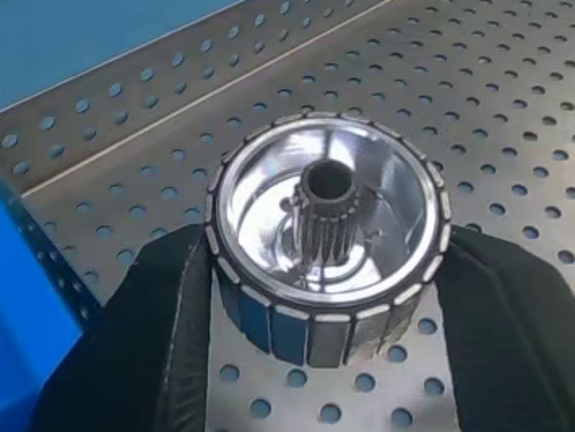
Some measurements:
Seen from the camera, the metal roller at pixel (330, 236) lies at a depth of 3.8 in.
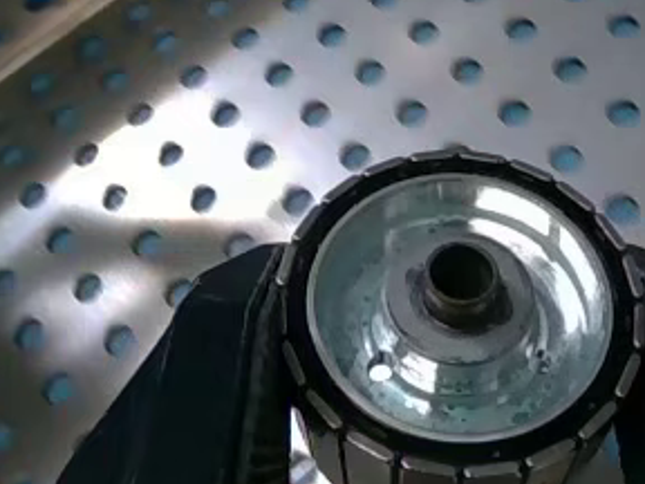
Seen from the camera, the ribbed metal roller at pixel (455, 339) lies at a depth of 3.5 in.
